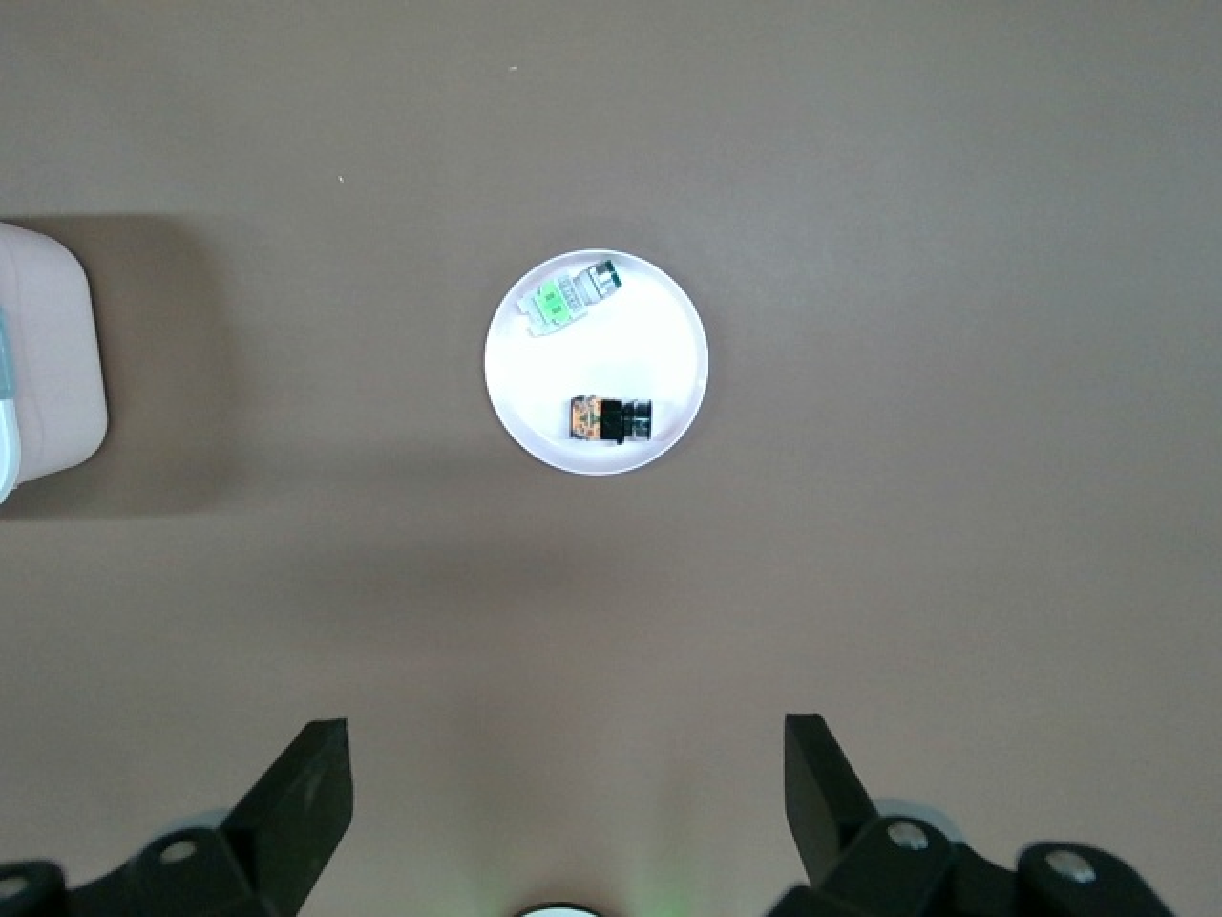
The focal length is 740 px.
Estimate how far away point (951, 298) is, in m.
0.608
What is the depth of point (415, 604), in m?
0.662
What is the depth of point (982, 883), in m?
0.100
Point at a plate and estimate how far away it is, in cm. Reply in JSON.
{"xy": [638, 348], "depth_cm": 61.5}
